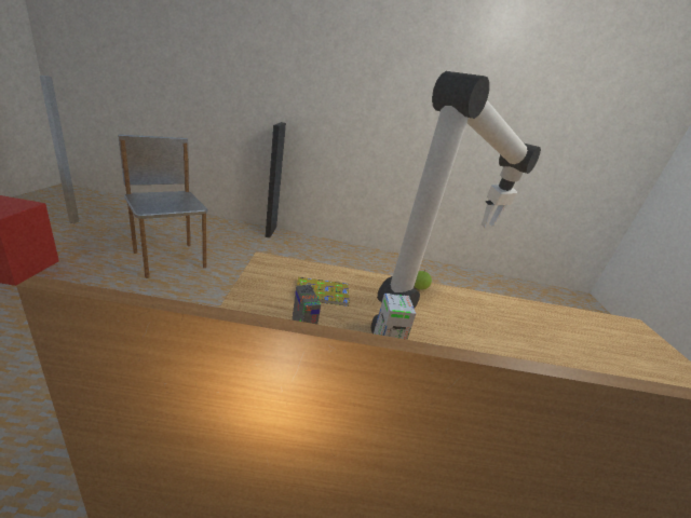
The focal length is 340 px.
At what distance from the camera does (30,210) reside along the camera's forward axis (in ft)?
6.603

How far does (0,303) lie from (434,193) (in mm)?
2384

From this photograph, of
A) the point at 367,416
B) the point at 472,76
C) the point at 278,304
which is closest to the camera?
the point at 367,416

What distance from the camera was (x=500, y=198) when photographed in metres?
1.119

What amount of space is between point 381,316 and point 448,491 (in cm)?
42.0

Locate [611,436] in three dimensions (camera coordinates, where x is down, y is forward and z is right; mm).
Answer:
(211, 403, 316)

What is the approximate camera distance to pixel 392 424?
412 mm

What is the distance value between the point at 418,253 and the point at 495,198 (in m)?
0.452

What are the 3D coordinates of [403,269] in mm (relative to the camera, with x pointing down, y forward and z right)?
(27, 896, 152)

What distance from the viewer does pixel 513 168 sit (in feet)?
3.472

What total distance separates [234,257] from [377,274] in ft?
5.737

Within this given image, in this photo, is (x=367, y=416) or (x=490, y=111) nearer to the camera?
(x=367, y=416)

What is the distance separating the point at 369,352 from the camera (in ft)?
1.190

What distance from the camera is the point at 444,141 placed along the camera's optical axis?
0.754 meters

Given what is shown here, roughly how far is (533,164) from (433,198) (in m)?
0.471

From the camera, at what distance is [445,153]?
76.2 centimetres

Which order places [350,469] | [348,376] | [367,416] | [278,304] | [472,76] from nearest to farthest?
1. [348,376]
2. [367,416]
3. [350,469]
4. [472,76]
5. [278,304]

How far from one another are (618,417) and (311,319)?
566 millimetres

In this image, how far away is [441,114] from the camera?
0.750 m

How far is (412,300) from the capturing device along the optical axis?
3.074 ft

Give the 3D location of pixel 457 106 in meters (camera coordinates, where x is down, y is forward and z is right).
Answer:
(-0.321, 0.715, 0.235)

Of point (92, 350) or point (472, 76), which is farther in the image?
point (472, 76)
